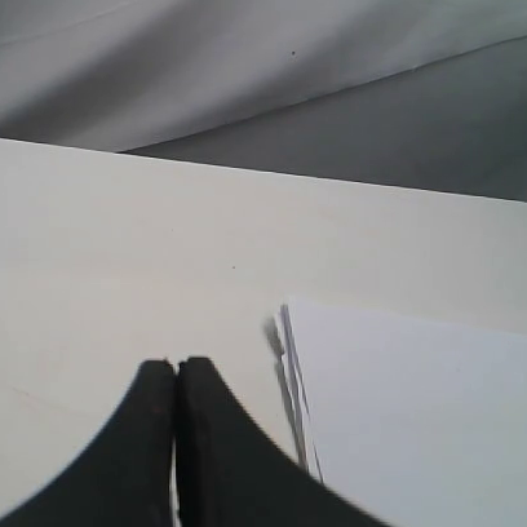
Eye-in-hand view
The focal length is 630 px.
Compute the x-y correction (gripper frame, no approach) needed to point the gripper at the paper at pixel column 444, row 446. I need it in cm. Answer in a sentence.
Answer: To center the paper at pixel column 444, row 446 on the tool axis, the gripper moves 15.6 cm to the right and 15.8 cm down.
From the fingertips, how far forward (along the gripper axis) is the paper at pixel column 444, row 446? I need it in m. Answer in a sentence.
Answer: The forward distance from the fingertips along the approach axis to the paper at pixel column 444, row 446 is 0.208 m.
